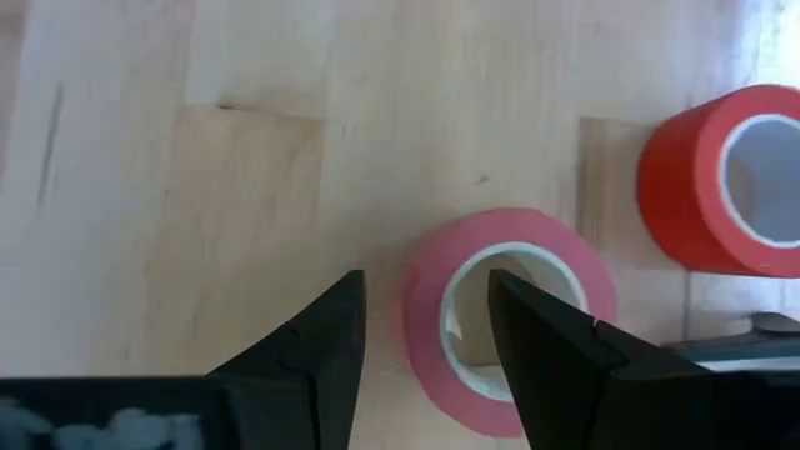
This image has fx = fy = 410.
The horizontal and vertical correction to target the red tape roll located at (x=720, y=158) is 8.7 centimeters to the right and 3.2 centimeters up.
The camera sees the red tape roll located at (x=720, y=158) at a depth of 12.2 centimeters.
